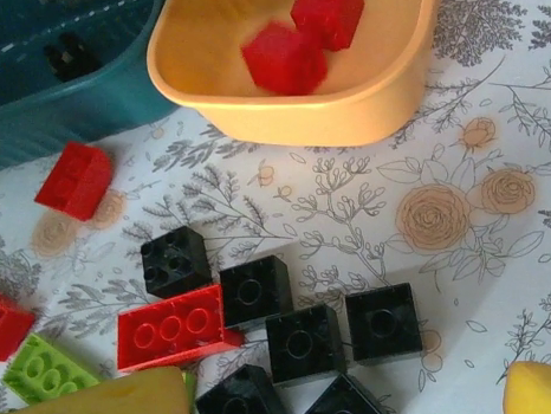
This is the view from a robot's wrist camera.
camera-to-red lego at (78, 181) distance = 30.2 centimeters
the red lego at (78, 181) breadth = 3.7 centimeters
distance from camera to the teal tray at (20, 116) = 29.1 centimeters
